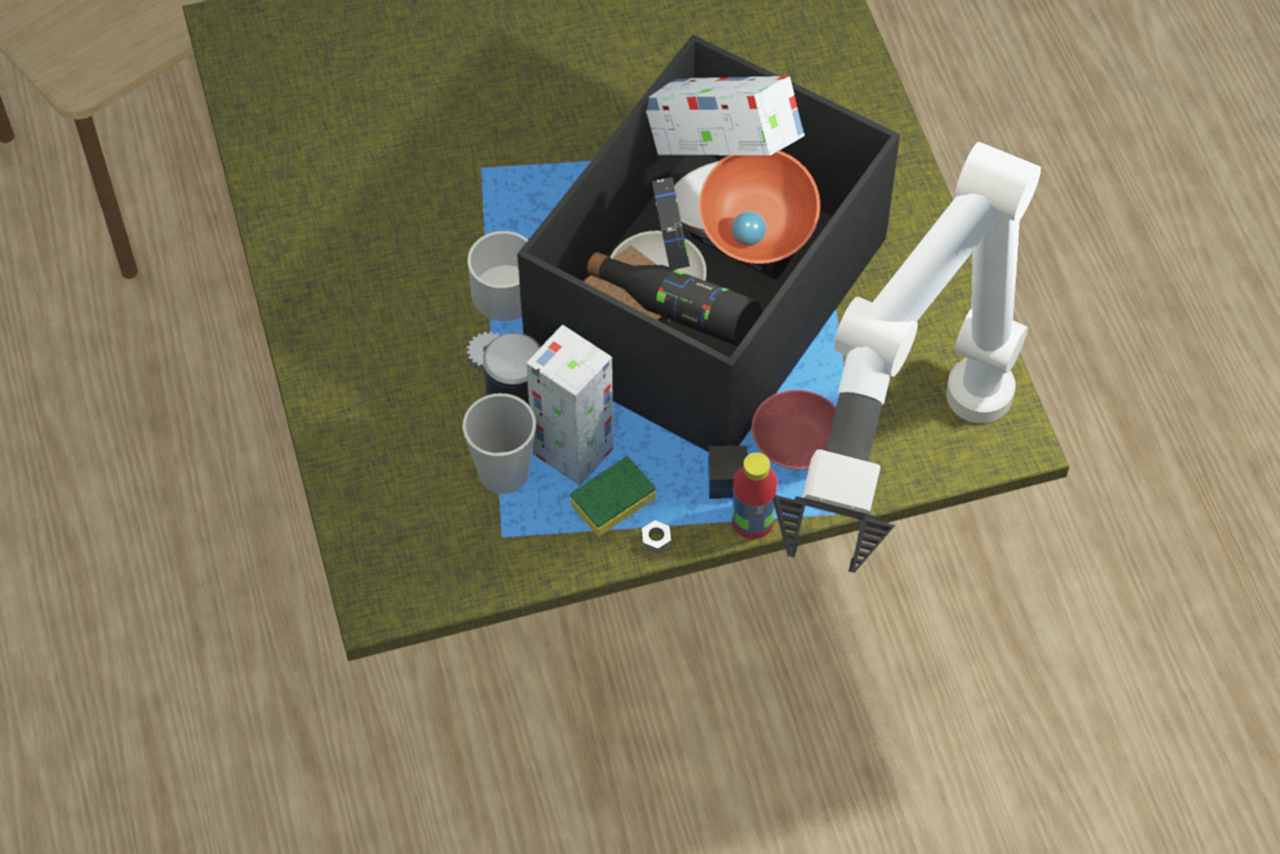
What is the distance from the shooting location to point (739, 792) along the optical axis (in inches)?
149.78

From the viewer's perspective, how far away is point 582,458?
3.076 metres

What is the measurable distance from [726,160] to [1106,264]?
137.7 centimetres

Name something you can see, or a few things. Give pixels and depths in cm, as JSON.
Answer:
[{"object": "sponge", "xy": [612, 496], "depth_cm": 308.1}, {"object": "cube", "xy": [724, 469], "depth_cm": 307.9}]

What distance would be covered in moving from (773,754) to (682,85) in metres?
1.147

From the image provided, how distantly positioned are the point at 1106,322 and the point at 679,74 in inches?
50.72

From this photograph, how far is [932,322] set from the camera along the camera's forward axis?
324.7 centimetres

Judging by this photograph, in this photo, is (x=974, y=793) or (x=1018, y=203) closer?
(x=1018, y=203)

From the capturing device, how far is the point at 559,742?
12.624ft

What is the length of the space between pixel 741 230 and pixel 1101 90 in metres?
1.609

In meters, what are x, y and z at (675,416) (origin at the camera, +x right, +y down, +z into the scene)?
(0.044, -0.013, 3.123)

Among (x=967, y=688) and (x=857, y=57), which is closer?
(x=857, y=57)

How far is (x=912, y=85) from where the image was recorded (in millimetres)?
4507

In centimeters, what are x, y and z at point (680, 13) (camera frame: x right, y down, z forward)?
(5.6, -57.2, 351.5)

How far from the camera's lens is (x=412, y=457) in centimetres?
314.5

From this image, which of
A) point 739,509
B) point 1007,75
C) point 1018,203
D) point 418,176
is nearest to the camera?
point 1018,203

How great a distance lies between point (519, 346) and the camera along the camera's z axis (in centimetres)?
309.8

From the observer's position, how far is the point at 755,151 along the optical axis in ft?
10.074
